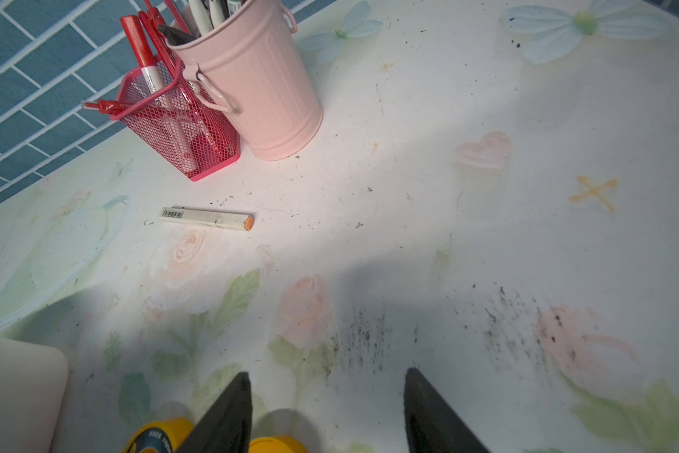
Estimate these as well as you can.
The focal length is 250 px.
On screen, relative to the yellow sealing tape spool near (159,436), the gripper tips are higher.
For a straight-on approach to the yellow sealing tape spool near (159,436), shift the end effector 11.0 centimetres to the left and 10.3 centimetres down.
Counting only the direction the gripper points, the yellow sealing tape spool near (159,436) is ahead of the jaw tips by 3.4 centimetres.
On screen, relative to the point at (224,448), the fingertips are higher.
